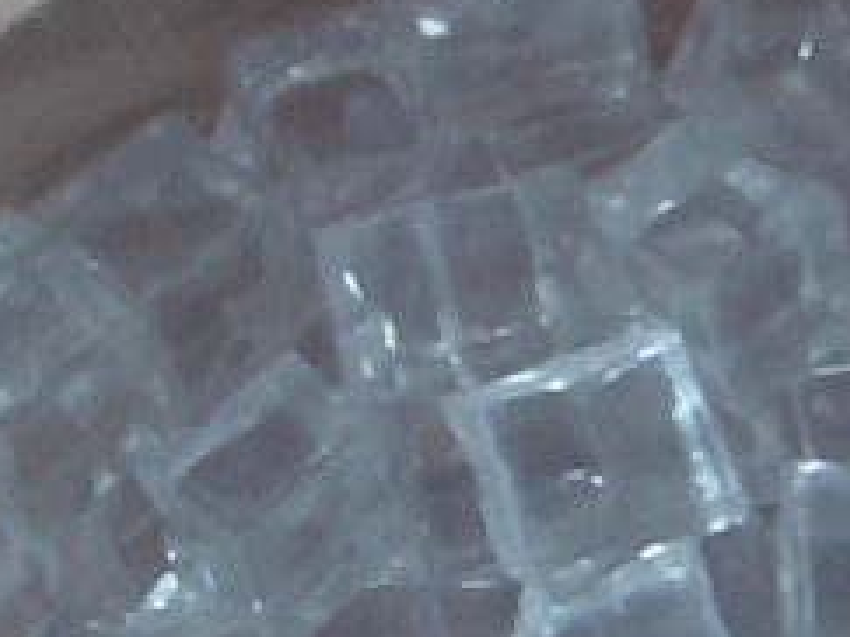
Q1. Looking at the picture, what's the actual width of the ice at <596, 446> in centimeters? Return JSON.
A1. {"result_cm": 2.5}

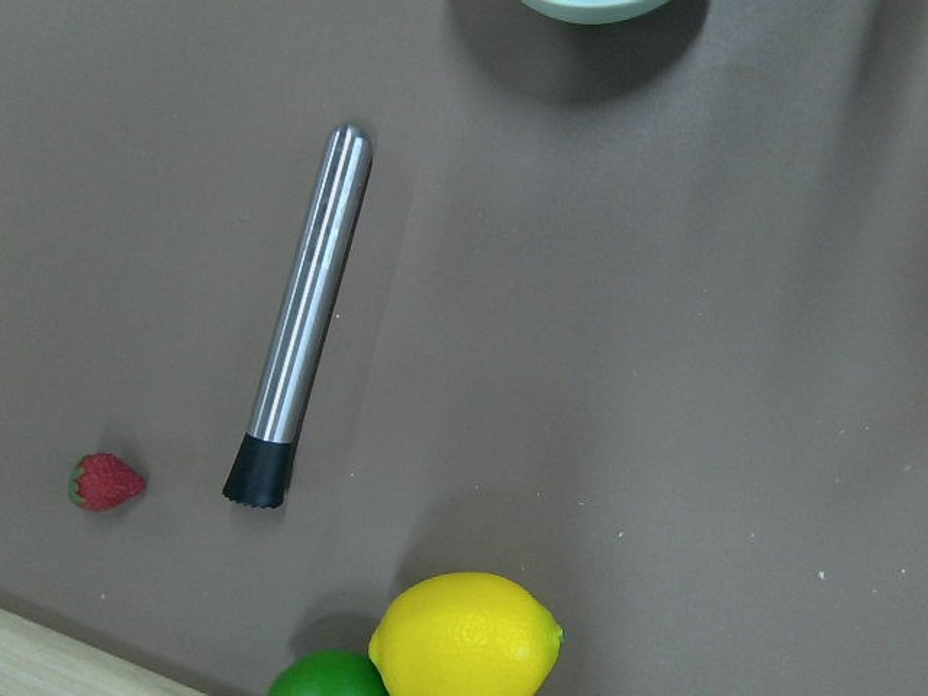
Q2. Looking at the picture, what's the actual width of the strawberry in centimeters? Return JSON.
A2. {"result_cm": 3.2}

